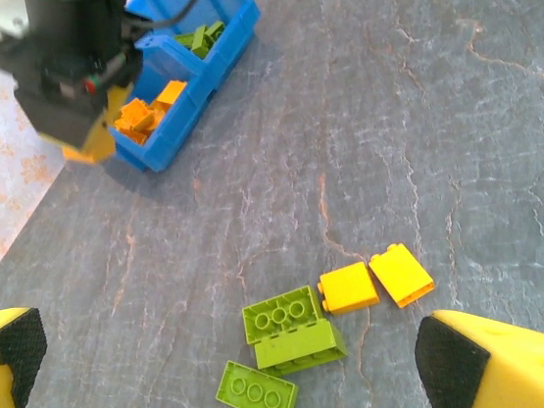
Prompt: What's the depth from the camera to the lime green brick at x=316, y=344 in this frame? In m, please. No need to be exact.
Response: It's roughly 0.28 meters from the lens.

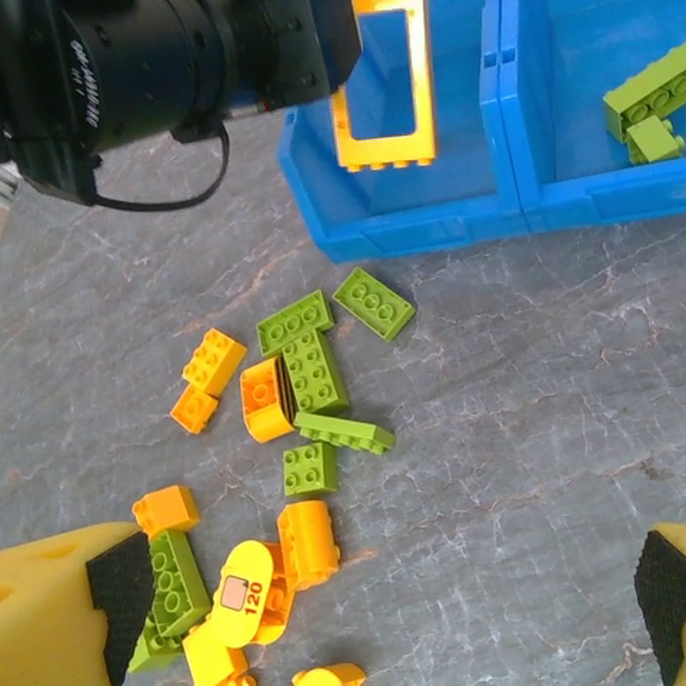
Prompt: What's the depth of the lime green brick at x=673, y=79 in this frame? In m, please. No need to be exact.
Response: It's roughly 0.36 meters from the lens.

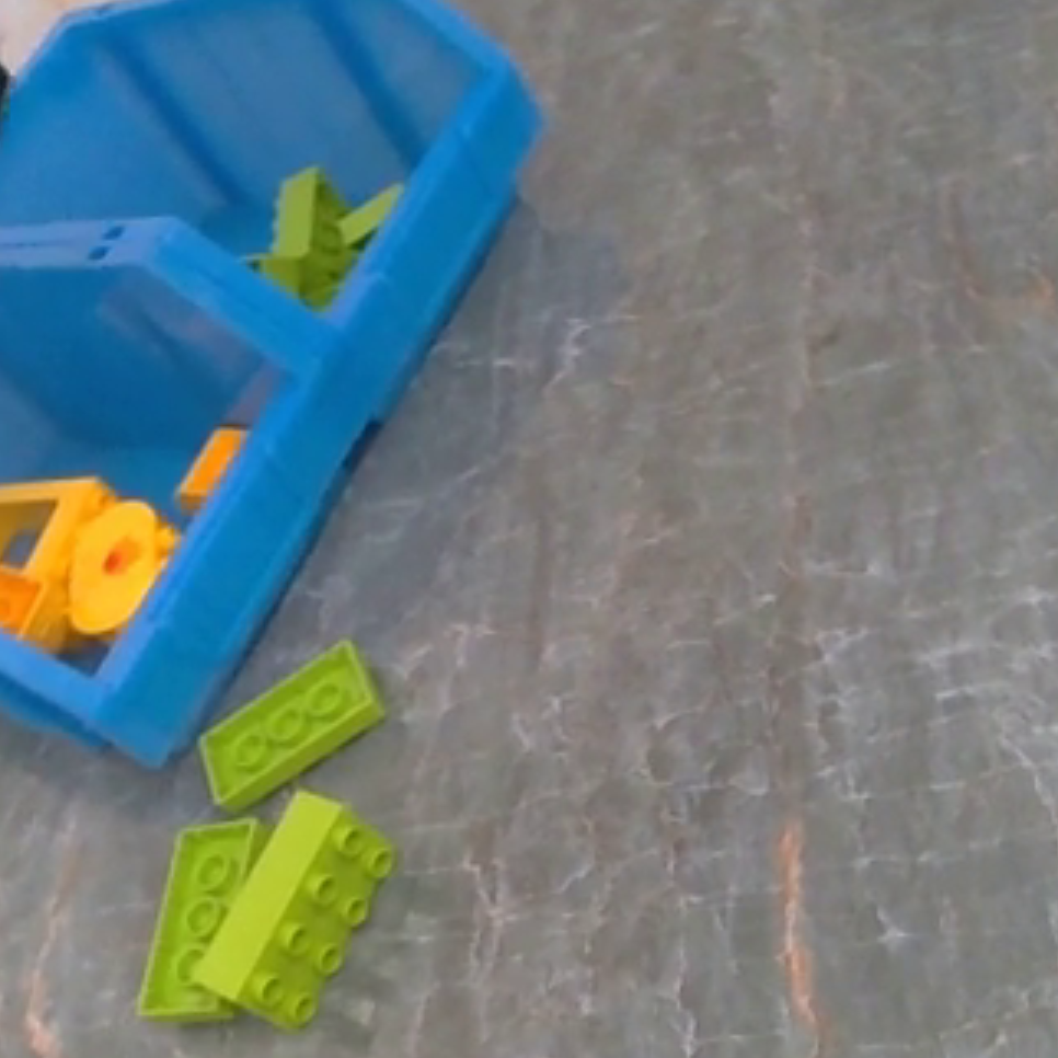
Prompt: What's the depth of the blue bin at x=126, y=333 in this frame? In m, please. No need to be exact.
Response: It's roughly 0.49 meters from the lens.

